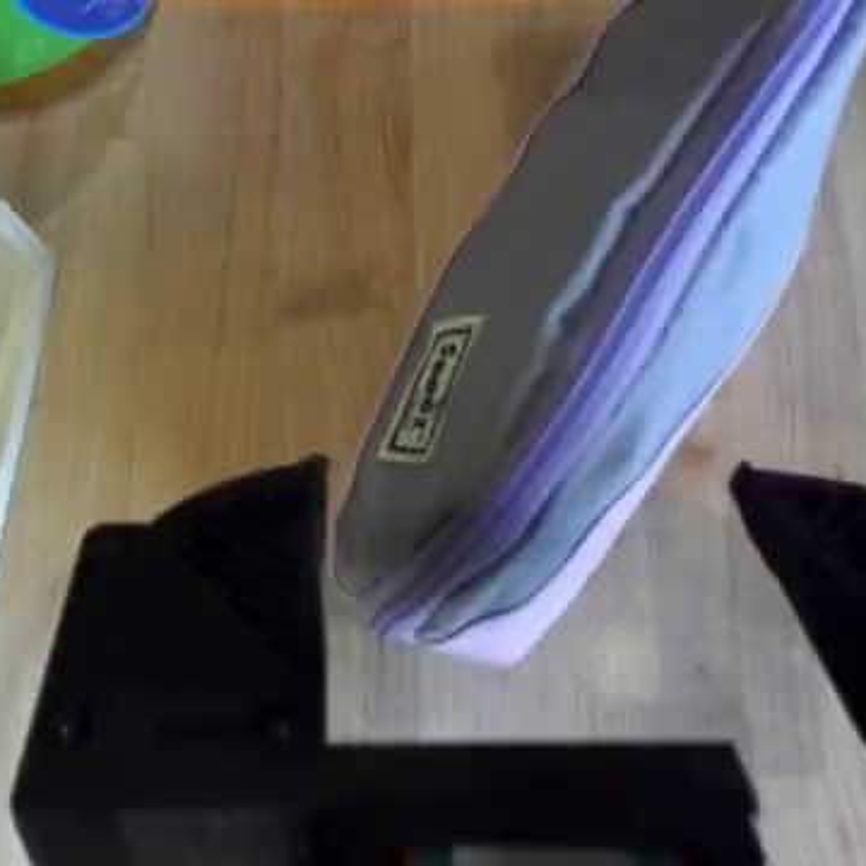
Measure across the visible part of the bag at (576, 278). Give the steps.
Actual span ≈ 7.3 cm
Edges: (481, 217), (725, 375)
Span in the image = √((725 − 481)² + (375 − 217)²) = 291 px
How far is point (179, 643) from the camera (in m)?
0.117
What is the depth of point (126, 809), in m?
0.095
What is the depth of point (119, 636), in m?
0.119
